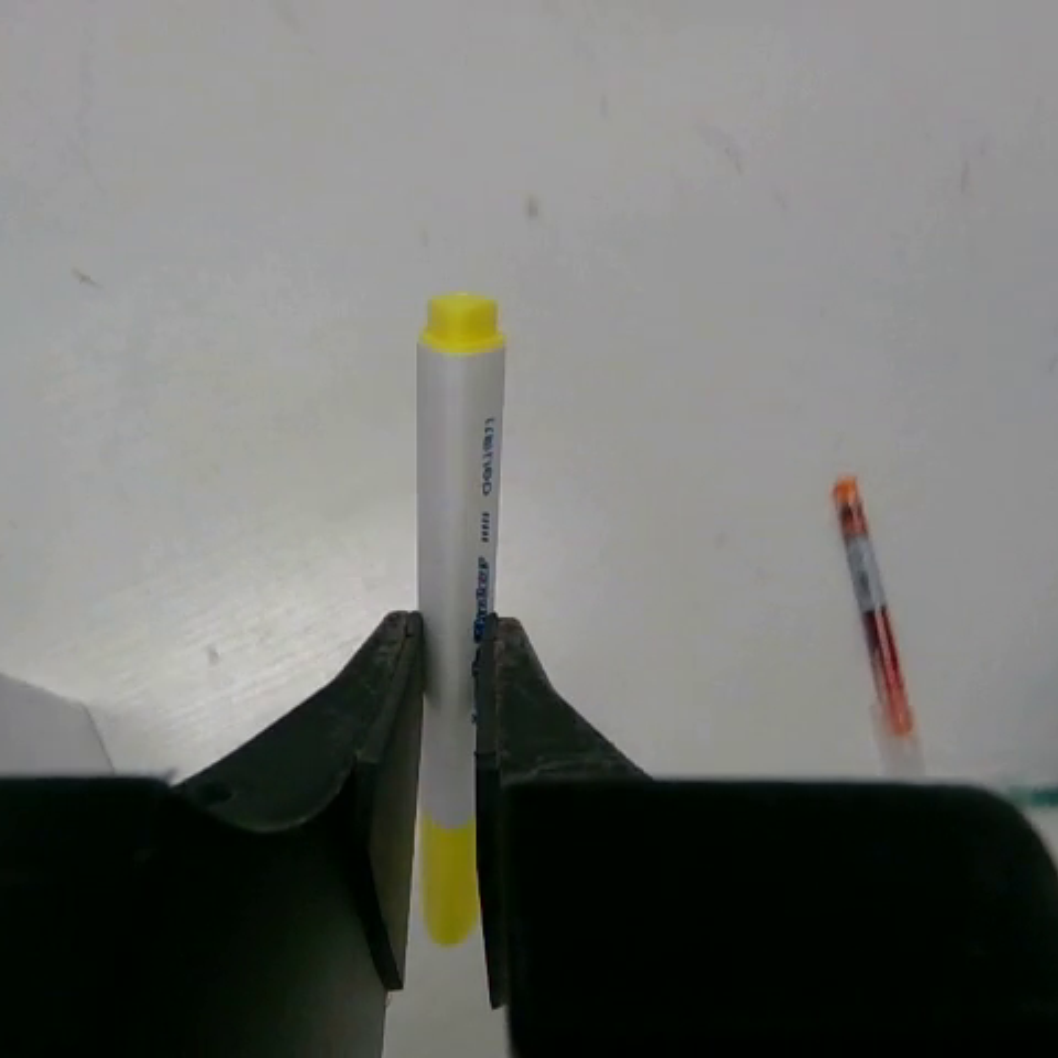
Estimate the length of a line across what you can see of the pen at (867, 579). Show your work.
Physical span ≈ 12.2 cm
Endpoints: (847, 476), (901, 753)
Span in pixels = √((901 - 847)² + (753 - 476)²) = 282 px
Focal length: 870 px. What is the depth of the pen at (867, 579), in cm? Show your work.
Distance = focal length × physical span / span in pixels = 870 × 12.2 / 282 = 37.6 cm
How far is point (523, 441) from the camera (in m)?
0.379
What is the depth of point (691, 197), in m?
0.426
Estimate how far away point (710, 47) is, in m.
0.455
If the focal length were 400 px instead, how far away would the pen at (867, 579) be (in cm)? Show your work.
Distance = focal length × physical span / span in pixels = 400 × 12.2 / 282 = 17.3 cm
